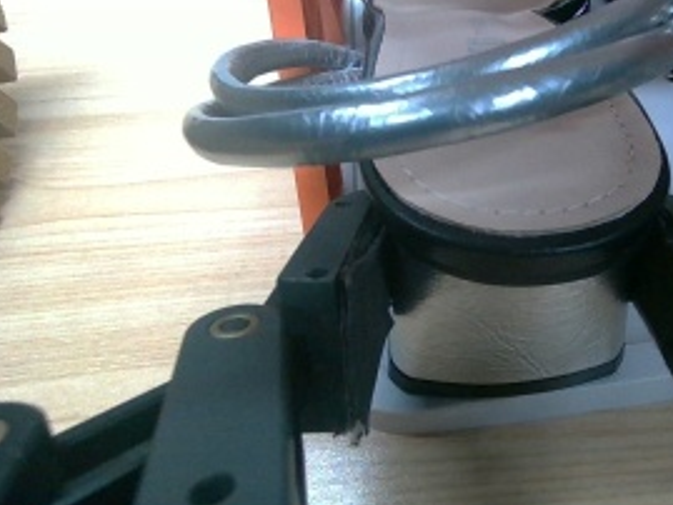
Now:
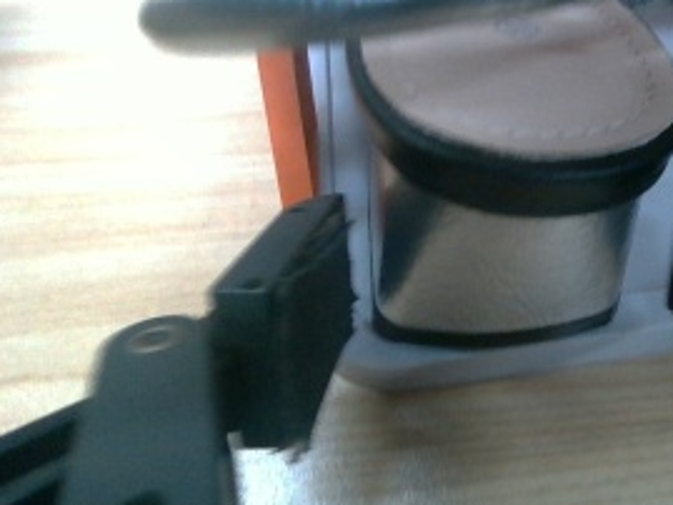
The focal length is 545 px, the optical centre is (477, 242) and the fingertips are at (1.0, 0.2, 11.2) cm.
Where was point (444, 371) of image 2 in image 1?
[458, 418]
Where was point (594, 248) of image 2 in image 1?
[587, 308]
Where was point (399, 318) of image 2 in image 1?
[412, 371]
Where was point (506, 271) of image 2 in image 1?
[505, 330]
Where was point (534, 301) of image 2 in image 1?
[534, 355]
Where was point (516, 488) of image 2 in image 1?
out of view
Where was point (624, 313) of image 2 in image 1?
[628, 364]
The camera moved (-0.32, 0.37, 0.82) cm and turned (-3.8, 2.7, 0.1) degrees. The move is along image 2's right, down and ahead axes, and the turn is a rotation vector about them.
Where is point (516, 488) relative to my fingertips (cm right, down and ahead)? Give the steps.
Same point in image 1: out of view, so can't triangulate
Depth by eye ~ 10.6 cm
Right of the camera = (x - centre x) * depth / focal length = (516 - 477) * 10.6 / 545 = 0.8 cm
Down from the camera = (y - centre y) * depth / focal length = (488 - 242) * 10.6 / 545 = 4.8 cm
From the fingertips = (right, down, depth) - fingertips = (0.8, 4.8, 10.6) - (1.0, 0.2, 11.2) = (-0.2, 4.6, -0.6) cm
Is that point where the fingertips would close? no
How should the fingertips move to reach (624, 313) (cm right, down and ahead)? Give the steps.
Same point in image 1: (628, 364)
Lens distortion: small
Without the rotation = (628, 364) rotated by (3.8, -2.7, -0.1) degrees = (599, 325)
Parallax in x = 599 - 624 = -25 px
Pixels from centre = 599 - 477 = 122 px
Depth = (focal length * move right - pixels from centre * move ahead) / parallax = (545 * (-0.32) - 122 * 0.82) / (-25) = (-174.4 - 100.04) / (-25) = -274.44 / (-25) = 11.0 cm
Right of the camera = (x - centre x) * depth / focal length = (624 - 477) * 11.0 / 545 = 3.0 cm
Down from the camera = (y - centre y) * depth / focal length = (313 - 242) * 11.0 / 545 = 1.4 cm
From the fingertips = (right, down, depth) - fingertips = (3.0, 1.4, 11.0) - (1.0, 0.2, 11.2) = (2.0, 1.2, -0.2) cm
Is that point where the fingertips would close? maybe
